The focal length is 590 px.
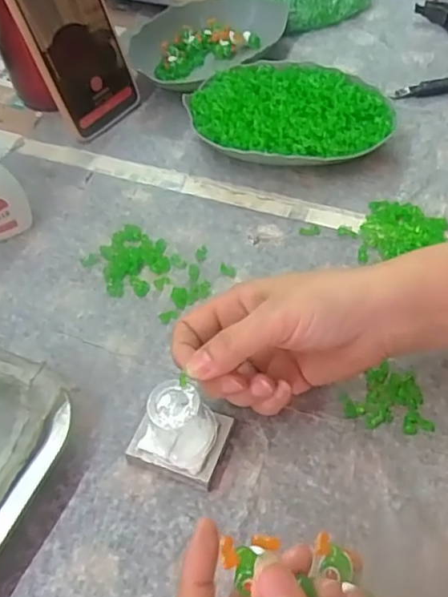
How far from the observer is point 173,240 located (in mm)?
431

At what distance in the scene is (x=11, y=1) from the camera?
0.420m

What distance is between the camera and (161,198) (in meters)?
0.458

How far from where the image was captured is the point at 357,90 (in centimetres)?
46.6

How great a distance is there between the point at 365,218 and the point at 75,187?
23.1cm

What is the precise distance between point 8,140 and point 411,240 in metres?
0.354

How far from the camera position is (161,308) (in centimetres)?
39.5

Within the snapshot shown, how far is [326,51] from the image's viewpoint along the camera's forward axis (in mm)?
557

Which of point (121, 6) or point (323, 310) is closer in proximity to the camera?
point (323, 310)

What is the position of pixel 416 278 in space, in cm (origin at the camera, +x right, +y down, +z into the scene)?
(9.9, -1.0, 29.7)

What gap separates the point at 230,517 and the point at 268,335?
0.326 ft

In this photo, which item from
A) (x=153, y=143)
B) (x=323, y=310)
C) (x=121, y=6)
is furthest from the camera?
(x=121, y=6)

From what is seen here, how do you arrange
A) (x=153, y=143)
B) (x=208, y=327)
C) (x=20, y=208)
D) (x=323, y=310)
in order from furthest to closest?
(x=153, y=143), (x=20, y=208), (x=208, y=327), (x=323, y=310)

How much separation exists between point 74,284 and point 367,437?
22.0 cm

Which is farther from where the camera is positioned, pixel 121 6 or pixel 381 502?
pixel 121 6

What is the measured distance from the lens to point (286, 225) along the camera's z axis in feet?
1.415

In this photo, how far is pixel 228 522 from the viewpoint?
12.25 inches

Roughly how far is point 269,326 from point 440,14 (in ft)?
1.466

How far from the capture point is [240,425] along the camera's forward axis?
34.3cm

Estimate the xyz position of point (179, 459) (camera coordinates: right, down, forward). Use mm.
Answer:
(-24, 86, 321)

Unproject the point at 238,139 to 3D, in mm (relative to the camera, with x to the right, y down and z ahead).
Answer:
(11, -124, 447)

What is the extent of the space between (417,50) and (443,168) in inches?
6.59

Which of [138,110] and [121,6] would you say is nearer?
[138,110]
